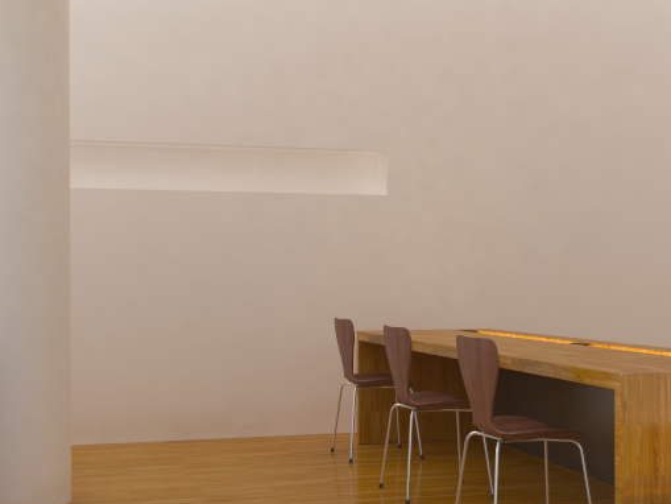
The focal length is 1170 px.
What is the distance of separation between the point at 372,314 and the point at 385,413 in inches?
28.9

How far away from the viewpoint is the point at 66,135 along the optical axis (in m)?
4.77

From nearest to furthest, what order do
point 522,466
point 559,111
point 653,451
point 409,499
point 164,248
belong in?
point 653,451, point 409,499, point 522,466, point 164,248, point 559,111

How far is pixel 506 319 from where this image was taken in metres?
7.02

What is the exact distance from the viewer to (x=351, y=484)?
503 centimetres

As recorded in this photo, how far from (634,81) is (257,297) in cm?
273

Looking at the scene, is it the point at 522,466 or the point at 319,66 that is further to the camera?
the point at 319,66

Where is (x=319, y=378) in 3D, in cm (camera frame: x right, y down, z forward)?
(-9, 72, 676)

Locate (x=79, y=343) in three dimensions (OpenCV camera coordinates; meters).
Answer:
(-1.37, 0.50, 6.48)

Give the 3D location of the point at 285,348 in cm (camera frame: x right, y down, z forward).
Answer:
(-28, 55, 672)

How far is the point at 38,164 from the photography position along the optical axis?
15.2ft

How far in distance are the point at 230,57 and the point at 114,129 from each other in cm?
76

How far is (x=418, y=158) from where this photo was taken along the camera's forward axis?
692cm

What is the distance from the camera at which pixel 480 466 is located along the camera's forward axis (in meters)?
5.46

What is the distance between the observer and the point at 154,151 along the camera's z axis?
681cm

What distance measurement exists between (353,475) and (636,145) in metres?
3.16

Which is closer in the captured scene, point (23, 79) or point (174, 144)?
point (23, 79)

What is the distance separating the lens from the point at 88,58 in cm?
653

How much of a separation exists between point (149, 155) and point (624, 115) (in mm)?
2901

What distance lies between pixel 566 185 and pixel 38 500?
12.6 feet

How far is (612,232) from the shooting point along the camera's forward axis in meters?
7.19

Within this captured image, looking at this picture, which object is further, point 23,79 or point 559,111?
point 559,111

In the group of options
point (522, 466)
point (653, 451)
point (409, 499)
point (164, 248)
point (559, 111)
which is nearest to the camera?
point (653, 451)
